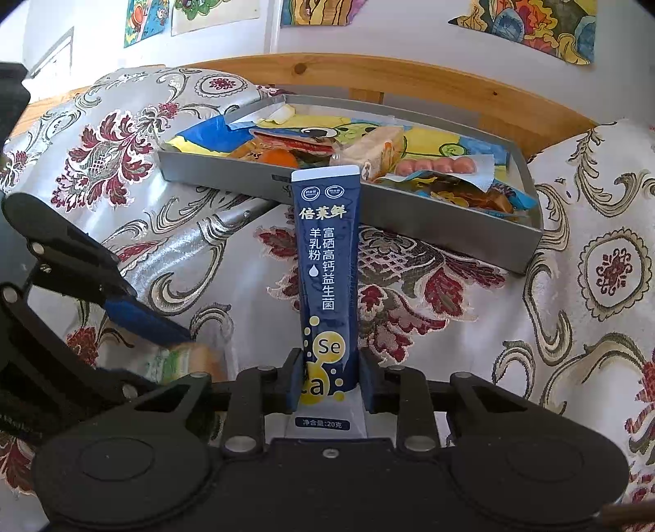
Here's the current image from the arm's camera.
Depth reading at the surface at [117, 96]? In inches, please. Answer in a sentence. That's 11.9 in.
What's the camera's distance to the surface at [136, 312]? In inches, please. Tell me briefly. About 5.6 in from the camera.
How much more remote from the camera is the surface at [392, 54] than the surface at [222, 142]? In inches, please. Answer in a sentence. The surface at [392, 54] is 2.3 in farther back.
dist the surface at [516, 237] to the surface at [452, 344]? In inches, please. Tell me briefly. 3.3 in
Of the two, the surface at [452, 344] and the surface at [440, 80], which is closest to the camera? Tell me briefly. Closer: the surface at [452, 344]
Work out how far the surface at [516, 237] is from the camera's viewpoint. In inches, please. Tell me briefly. Maybe 6.6 in.
